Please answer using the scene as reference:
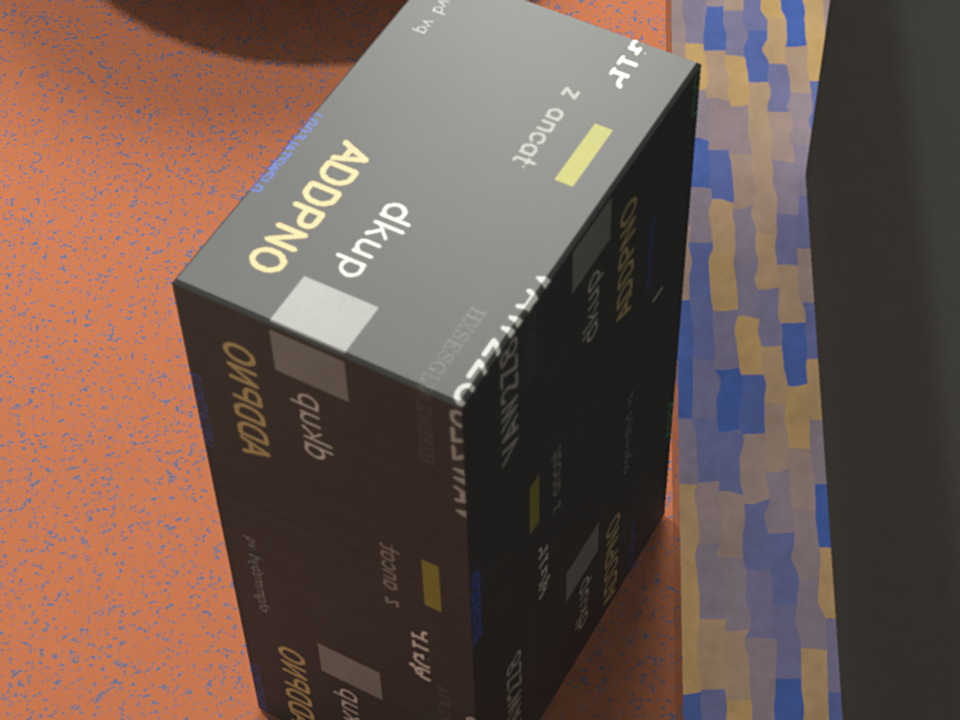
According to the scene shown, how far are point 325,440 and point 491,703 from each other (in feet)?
0.300

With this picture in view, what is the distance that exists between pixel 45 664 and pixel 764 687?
947 mm

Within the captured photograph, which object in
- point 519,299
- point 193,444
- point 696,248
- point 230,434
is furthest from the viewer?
point 696,248

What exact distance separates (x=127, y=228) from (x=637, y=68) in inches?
9.22

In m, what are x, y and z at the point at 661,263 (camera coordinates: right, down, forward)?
(0.039, -0.021, 0.460)

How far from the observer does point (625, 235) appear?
42.8 cm

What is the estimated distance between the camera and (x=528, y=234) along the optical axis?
1.317ft

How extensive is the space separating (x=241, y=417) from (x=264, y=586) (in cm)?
6.3

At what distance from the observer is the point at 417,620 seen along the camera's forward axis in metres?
0.445

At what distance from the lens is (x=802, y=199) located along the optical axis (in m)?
1.688

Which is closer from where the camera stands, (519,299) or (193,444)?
(519,299)

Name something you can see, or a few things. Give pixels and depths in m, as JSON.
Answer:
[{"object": "box", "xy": [447, 362], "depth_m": 0.383}]

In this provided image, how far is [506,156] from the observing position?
0.414 m

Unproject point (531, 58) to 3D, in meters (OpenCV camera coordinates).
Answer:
(0.010, -0.060, 0.431)

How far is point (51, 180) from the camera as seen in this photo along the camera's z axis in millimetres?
633

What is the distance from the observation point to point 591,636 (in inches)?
20.98

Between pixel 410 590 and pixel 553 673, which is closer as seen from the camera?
pixel 410 590

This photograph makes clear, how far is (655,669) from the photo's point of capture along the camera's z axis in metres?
0.527
